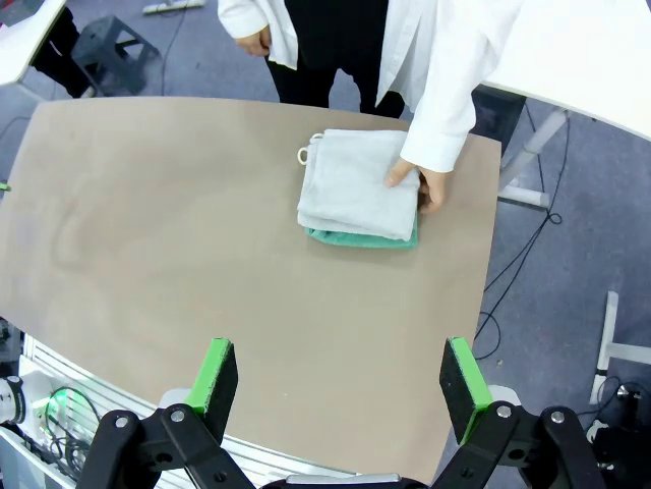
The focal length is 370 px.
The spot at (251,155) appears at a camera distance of 25.3 in.
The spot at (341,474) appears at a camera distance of 25.8 in.
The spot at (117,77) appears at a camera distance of 64.3 in.
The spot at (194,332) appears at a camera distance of 23.9 in.
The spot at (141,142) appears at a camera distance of 26.9 in.
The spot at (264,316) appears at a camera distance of 23.4 in.
